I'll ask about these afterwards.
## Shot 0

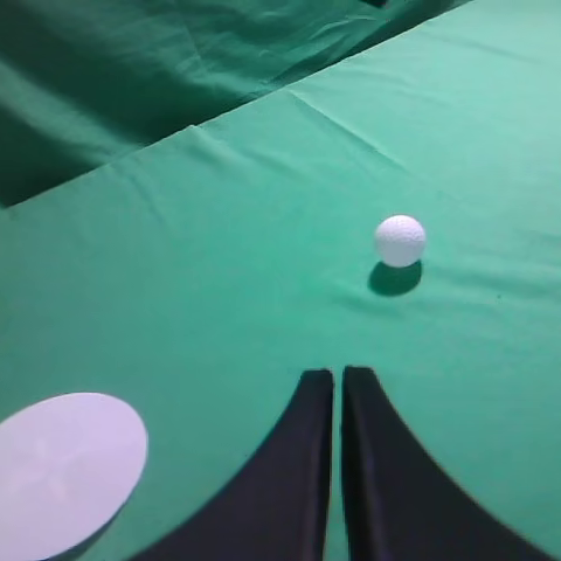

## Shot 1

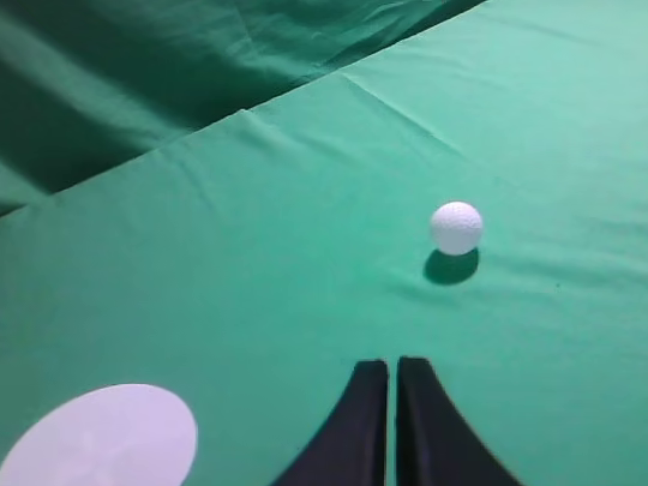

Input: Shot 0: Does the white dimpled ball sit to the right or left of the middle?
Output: right
